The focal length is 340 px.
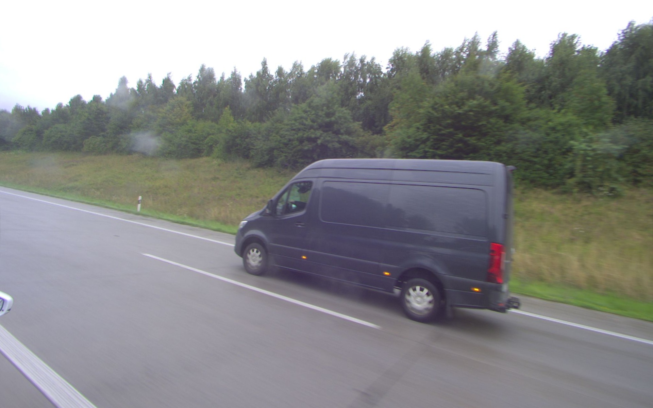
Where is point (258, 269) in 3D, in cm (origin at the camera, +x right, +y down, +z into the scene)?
(-168, 131, 816)

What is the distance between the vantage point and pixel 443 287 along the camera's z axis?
5636 mm

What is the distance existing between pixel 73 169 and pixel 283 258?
153 feet

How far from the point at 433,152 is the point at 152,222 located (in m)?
18.1

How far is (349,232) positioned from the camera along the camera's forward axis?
613cm

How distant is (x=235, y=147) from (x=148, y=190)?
9654 mm

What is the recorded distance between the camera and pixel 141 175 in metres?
34.7

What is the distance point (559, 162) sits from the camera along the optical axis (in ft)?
62.5

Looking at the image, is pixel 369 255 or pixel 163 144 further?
pixel 163 144

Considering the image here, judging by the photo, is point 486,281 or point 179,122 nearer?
point 486,281

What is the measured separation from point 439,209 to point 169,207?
952 inches

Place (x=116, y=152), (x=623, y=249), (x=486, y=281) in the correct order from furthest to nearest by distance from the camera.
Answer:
(x=116, y=152) > (x=623, y=249) > (x=486, y=281)

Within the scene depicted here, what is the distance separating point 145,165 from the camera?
39.1 metres

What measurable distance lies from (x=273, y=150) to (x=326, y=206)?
2563cm

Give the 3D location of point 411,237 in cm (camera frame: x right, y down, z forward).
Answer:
(138, 39, 556)

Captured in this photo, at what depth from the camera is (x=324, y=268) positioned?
20.7ft

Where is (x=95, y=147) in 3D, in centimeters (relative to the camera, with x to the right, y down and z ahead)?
(-3563, -967, 5147)

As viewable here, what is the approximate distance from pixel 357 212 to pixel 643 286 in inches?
446

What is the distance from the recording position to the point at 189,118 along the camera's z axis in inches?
1756

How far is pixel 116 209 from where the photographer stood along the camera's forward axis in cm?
2139

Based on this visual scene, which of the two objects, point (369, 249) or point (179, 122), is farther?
point (179, 122)

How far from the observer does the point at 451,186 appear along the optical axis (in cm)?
537

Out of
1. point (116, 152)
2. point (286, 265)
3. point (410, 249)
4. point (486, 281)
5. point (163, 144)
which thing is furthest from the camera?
point (116, 152)
